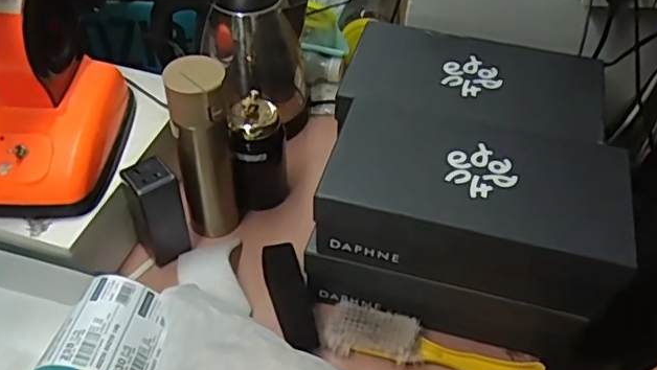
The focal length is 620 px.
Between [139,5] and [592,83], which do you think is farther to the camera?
[139,5]

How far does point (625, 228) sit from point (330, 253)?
11.27 inches

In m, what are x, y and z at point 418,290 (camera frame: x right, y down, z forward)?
(0.096, 0.112, 0.658)

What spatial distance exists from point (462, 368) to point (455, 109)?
0.29m

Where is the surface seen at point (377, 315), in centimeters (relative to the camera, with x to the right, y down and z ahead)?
(5.4, 14.4, 68.4)

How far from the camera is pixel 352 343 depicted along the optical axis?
672 millimetres

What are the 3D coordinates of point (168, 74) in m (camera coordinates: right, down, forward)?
(-0.163, -0.113, 0.634)

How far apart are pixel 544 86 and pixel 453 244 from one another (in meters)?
0.25

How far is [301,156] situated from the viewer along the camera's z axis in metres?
0.92

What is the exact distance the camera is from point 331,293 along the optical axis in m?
0.71

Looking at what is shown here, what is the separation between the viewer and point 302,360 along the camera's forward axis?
0.59 metres

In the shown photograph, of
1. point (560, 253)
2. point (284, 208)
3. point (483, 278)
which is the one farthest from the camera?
point (284, 208)

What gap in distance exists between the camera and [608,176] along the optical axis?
2.027 feet

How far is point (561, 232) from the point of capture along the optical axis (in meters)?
0.56

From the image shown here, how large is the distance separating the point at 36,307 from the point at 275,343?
0.30m

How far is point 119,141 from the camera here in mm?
739

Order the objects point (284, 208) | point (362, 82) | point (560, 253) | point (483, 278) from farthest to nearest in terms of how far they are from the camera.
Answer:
point (284, 208) > point (362, 82) > point (483, 278) > point (560, 253)

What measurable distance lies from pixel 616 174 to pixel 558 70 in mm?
182

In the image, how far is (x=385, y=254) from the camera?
0.63 meters

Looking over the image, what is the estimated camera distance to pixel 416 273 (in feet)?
2.10

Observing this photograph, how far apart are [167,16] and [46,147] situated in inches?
10.81

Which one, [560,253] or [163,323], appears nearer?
[560,253]

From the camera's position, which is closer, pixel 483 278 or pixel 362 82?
pixel 483 278
